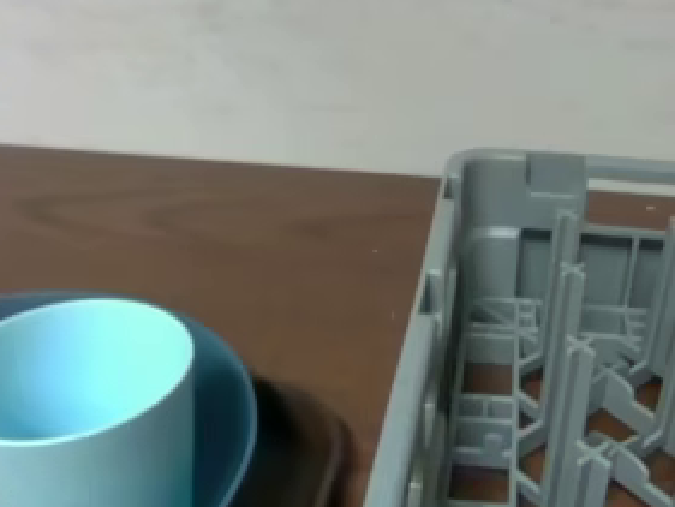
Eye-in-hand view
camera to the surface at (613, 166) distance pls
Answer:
38.0 cm.
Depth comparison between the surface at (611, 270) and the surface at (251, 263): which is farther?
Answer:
The surface at (251, 263).
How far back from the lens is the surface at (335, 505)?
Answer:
31.5 cm.
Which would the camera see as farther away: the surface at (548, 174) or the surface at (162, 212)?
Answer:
The surface at (162, 212).
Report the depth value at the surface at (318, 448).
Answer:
34.2 cm.
